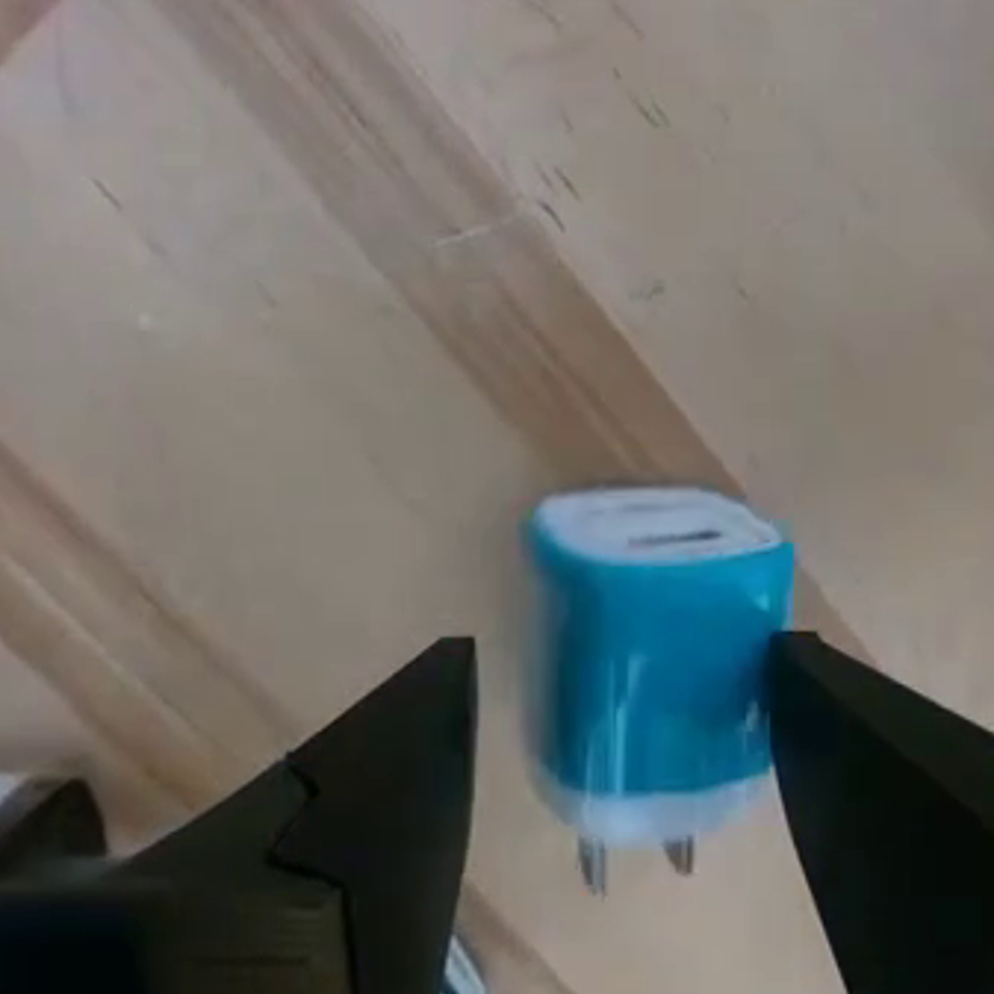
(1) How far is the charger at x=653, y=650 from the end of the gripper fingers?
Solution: 0.5 cm
